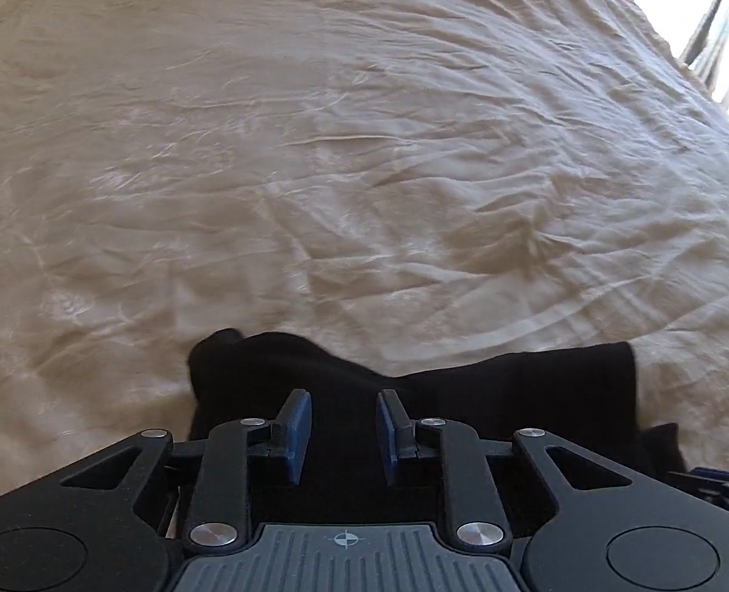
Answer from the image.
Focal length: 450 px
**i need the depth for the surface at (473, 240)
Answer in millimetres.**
366 mm.

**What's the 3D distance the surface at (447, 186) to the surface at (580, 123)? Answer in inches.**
About 10.2 in.

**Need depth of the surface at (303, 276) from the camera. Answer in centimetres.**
Close to 33.5 cm.

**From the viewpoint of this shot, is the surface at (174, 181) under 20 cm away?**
no

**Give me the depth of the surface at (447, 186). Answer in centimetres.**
I'd estimate 40.2 cm.

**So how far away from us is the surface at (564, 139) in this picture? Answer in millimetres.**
I'd estimate 473 mm.

